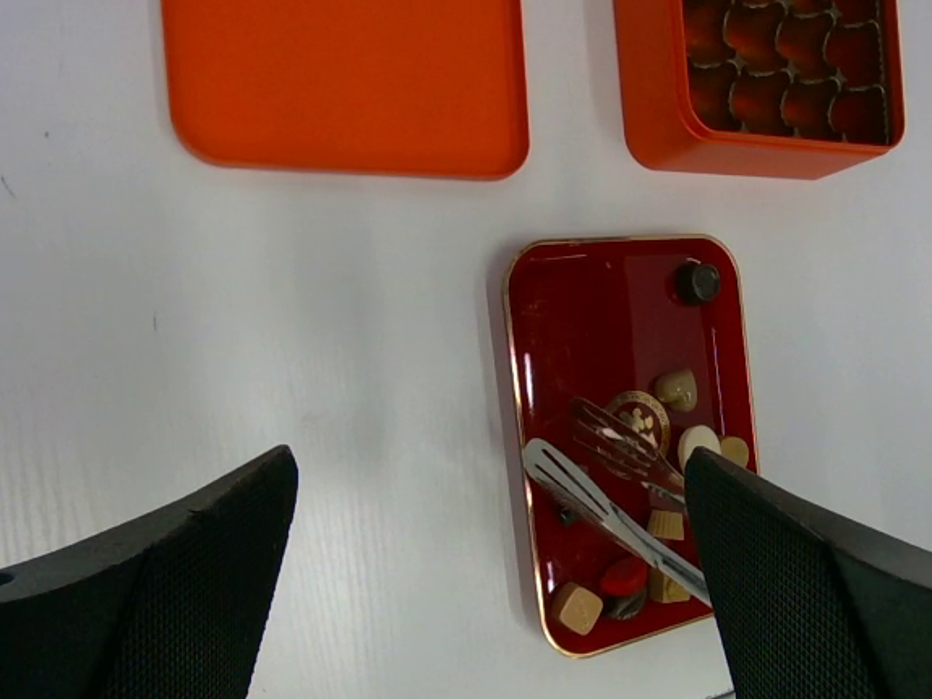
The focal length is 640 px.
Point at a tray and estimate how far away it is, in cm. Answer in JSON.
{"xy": [399, 83], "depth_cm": 34.2}
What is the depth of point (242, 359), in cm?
31.1
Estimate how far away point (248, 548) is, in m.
0.121
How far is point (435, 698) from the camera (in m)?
0.348
